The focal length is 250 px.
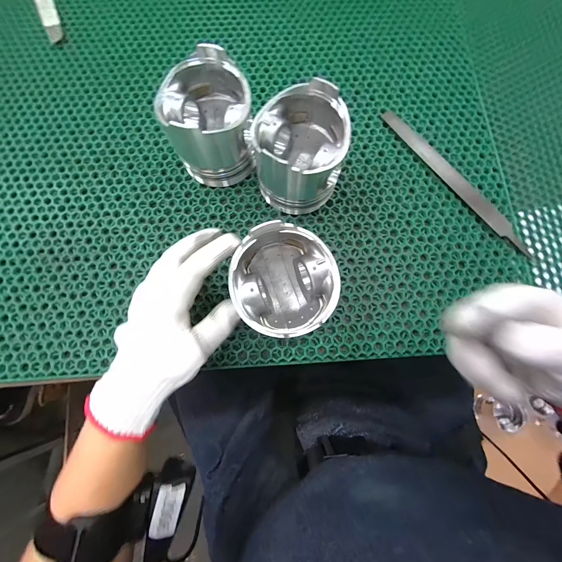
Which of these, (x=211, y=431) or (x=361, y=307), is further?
(x=211, y=431)

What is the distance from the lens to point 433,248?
0.284 m

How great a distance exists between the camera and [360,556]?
15.3 centimetres

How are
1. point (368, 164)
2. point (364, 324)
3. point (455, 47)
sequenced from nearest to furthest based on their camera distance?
point (364, 324)
point (368, 164)
point (455, 47)

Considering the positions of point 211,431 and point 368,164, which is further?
point 211,431

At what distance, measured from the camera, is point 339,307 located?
0.274 m

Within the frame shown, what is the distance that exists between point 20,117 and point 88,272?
228 mm

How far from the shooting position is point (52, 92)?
1.081 feet

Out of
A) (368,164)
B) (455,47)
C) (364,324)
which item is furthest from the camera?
(455,47)

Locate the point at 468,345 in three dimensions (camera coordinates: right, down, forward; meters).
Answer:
(0.121, 0.042, 0.160)

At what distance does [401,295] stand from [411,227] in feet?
0.268

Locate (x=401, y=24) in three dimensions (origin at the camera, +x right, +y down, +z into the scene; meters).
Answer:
(0.170, -0.359, 0.348)

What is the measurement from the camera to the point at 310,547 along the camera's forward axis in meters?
0.165

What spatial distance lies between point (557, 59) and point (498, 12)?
0.346 ft

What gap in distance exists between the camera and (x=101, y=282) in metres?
0.284

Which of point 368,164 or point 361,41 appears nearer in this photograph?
point 368,164

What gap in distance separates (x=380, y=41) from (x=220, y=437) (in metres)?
0.622

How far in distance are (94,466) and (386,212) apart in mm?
358

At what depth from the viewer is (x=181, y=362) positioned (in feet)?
0.667

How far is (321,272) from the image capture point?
211mm

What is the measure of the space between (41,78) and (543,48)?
681mm

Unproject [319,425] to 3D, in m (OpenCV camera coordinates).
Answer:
(0.050, 0.180, 0.314)

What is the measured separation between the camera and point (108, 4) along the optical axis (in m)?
0.359
